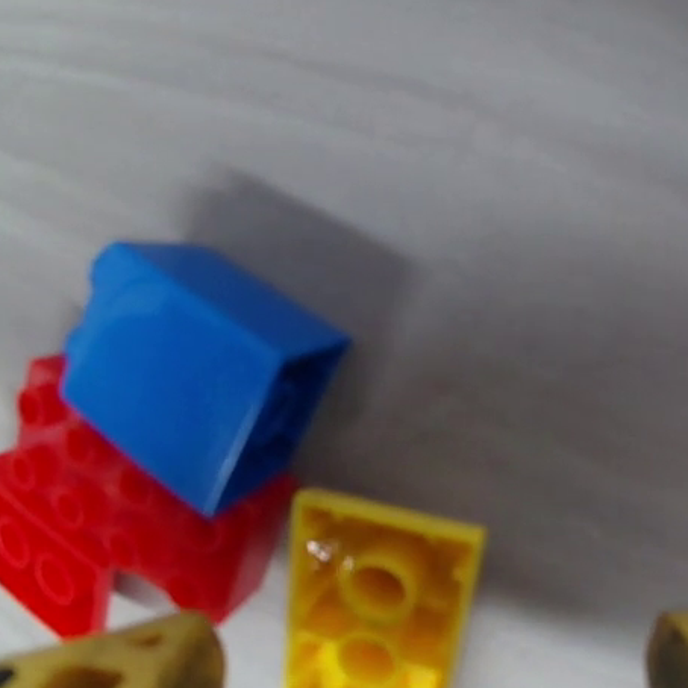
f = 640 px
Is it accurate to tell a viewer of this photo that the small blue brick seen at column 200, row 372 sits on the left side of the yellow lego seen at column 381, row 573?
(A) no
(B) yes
B
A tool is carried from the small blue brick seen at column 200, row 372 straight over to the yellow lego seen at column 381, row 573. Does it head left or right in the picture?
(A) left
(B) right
B
